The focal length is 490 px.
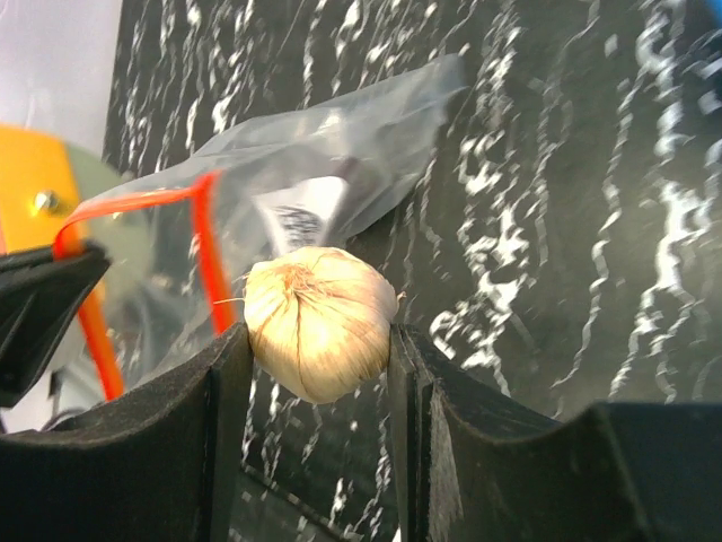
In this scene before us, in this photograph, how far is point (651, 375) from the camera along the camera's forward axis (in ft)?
0.961

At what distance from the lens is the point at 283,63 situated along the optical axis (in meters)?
0.479

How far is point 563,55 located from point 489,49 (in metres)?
0.054

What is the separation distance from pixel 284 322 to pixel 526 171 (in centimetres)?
25.8

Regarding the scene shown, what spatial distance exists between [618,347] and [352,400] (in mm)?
214

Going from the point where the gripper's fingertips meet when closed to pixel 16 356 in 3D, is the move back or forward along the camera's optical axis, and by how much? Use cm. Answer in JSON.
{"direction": "forward", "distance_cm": 7.8}

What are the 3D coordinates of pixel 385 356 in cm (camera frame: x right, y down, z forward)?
(0.7, 2.4, 13.8)

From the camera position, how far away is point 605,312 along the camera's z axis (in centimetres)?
30.8

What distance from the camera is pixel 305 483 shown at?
450 millimetres

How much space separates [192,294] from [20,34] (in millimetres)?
404

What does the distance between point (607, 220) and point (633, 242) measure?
20mm

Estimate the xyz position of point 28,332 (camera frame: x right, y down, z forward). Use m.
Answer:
(-0.158, 0.029, 0.226)

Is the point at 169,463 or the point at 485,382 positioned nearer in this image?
the point at 169,463

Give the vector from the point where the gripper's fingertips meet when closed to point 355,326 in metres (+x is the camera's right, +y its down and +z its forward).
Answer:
(0.010, -0.004, -0.016)

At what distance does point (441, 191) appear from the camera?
376 millimetres

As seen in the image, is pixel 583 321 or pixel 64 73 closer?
pixel 583 321

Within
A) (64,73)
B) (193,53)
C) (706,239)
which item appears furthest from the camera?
(64,73)

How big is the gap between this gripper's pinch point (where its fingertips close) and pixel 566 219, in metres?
0.234

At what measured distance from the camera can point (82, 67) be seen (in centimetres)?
66.7

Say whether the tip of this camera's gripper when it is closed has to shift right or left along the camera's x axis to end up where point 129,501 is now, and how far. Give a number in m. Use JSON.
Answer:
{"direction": "left", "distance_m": 0.017}

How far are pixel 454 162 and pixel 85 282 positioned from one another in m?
0.261

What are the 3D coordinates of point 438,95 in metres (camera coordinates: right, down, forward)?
(0.059, -0.135, 0.378)

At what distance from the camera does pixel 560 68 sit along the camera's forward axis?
32.8 centimetres

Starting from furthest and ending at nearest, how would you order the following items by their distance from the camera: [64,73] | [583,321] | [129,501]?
1. [64,73]
2. [583,321]
3. [129,501]

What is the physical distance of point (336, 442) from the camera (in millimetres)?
430

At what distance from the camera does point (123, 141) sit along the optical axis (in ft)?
2.143

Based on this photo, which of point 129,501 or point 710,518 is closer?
point 710,518
